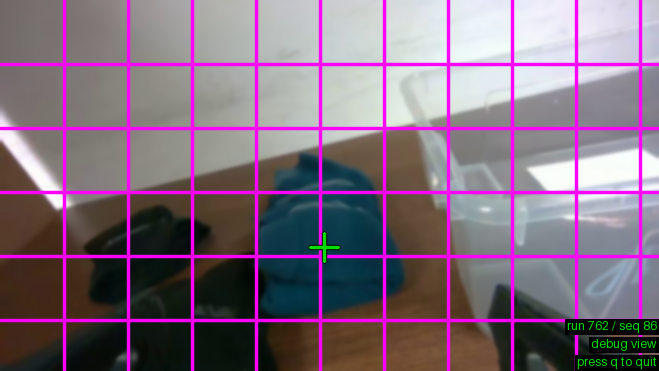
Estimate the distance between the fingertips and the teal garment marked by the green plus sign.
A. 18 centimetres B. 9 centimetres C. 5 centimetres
A
